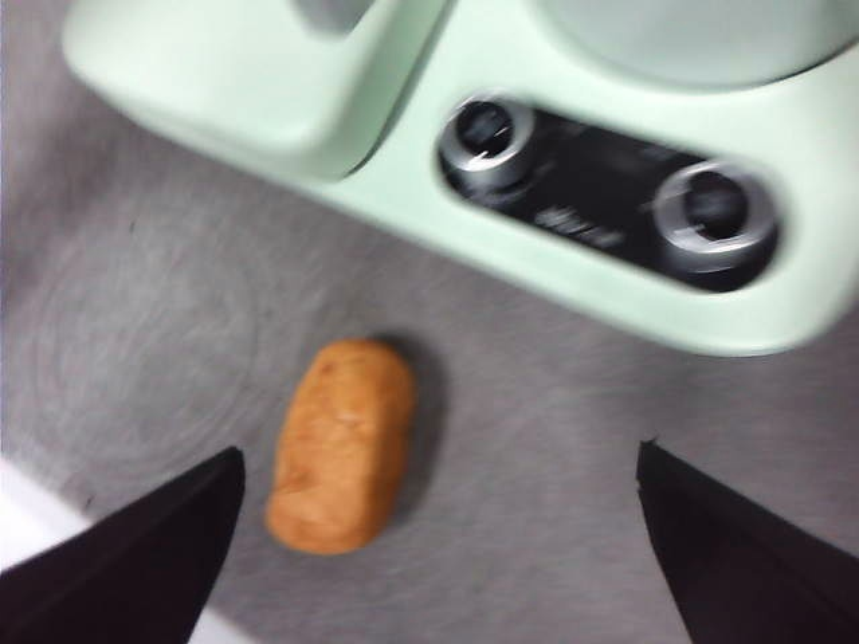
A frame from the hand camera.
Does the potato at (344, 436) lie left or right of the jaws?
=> Left!
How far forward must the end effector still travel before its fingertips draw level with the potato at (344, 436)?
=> Estimated 11.0 centimetres.
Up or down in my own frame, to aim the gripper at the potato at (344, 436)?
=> It's down.
